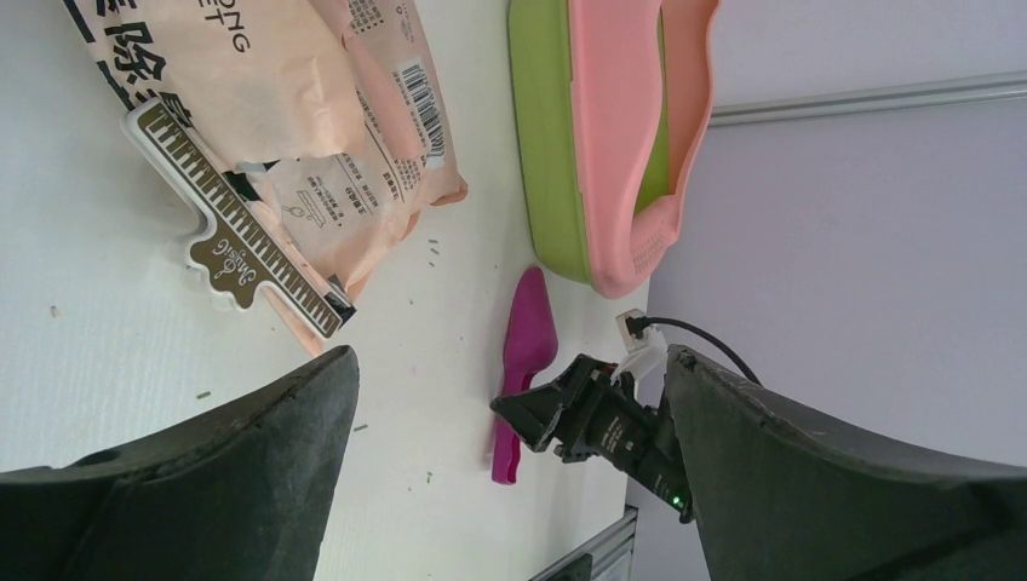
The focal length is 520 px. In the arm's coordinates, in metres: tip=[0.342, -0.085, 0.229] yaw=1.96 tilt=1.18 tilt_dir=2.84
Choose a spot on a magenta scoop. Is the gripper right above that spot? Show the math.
Magenta scoop: at (529, 350)
Going straight down, the gripper lands at: (158, 309)
Gap right in the picture ≈ 0.357 m
Gap up in the picture ≈ -0.081 m
Picture right, in the arm's axes = (cos(yaw), sin(yaw)) = (cos(1.96), sin(1.96)) = (-0.379, 0.925)
Picture up, in the arm's axes = (-sin(yaw), cos(yaw)) = (-0.925, -0.379)
Move = gap right × picture right + gap up × picture up = 0.357 × (-0.379, 0.925) + (-0.081) × (-0.925, -0.379) = (-0.060, 0.361) m
Goal = tip + move = (0.342, -0.085) + (-0.060, 0.361) = (0.282, 0.276) m
Length of the move = √((-0.060)² + 0.361²) = 0.366 m
Lined up (within 0.02 m)? 0.366 ≥ 0.02, so no
